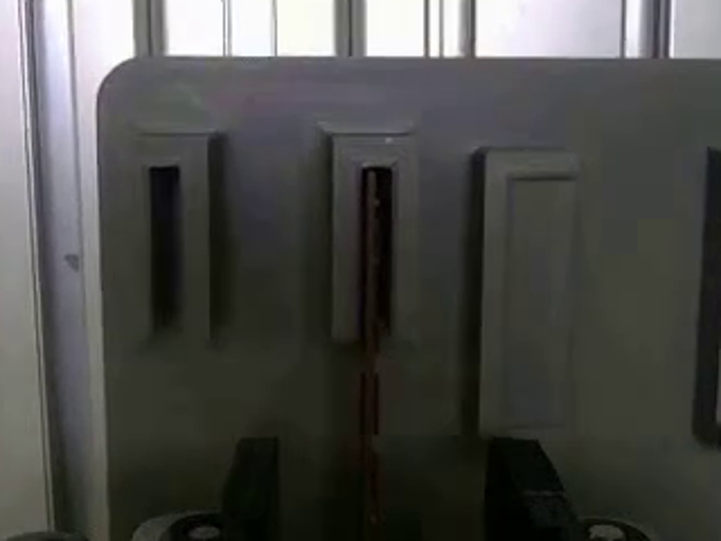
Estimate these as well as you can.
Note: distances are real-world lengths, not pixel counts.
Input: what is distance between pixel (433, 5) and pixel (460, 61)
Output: 1.6 cm
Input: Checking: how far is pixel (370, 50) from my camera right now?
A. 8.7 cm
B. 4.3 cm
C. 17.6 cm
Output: C. 17.6 cm
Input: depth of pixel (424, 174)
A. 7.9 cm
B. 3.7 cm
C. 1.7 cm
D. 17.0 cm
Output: D. 17.0 cm
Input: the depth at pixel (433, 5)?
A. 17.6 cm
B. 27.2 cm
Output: A. 17.6 cm
